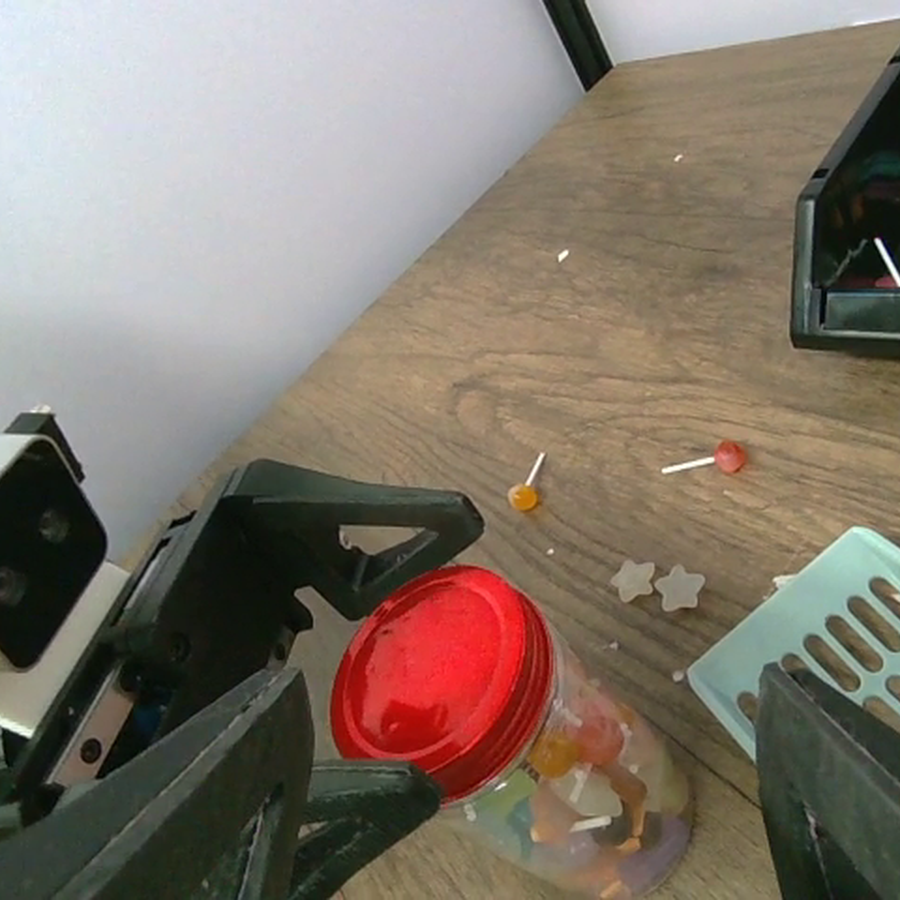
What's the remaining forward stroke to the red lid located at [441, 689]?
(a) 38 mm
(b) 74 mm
(b)
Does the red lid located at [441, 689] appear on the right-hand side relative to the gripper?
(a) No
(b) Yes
(a)
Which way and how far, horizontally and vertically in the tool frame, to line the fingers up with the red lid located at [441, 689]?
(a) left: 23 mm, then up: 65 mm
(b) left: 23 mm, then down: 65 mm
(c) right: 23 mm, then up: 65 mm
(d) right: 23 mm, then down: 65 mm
(b)
